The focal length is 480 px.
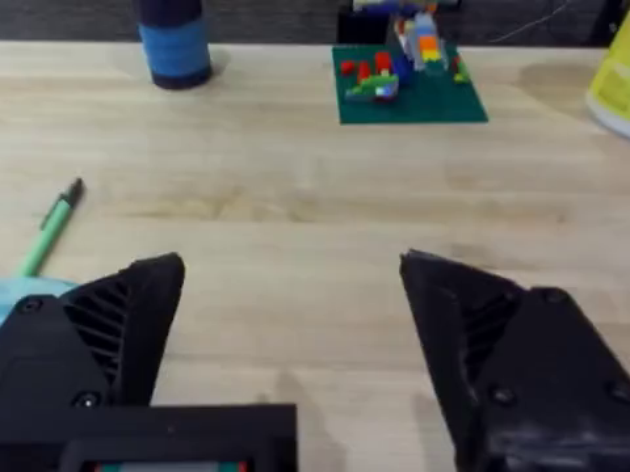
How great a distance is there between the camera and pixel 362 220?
0.433 m

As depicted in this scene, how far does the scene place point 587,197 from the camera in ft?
1.514

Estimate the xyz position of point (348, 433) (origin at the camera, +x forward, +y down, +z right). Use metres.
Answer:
(0.316, 0.129, 0.021)

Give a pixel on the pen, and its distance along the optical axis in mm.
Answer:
(51, 230), 407 mm

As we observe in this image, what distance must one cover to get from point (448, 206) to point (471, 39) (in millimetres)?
2316

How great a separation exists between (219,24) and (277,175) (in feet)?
7.902

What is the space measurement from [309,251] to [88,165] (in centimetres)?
24.5

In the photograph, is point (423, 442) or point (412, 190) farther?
point (412, 190)

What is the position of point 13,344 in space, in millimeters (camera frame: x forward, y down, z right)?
(122, 28, -79)

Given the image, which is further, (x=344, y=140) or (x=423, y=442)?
(x=344, y=140)

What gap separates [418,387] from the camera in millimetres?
337

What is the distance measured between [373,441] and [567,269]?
0.721 ft

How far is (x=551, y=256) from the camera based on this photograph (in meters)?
0.414

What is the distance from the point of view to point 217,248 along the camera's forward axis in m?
0.408

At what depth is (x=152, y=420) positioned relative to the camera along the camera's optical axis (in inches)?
3.80

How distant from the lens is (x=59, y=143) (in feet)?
1.615

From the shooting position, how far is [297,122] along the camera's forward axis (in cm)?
52.4

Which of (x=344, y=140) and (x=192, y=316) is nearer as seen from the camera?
(x=192, y=316)
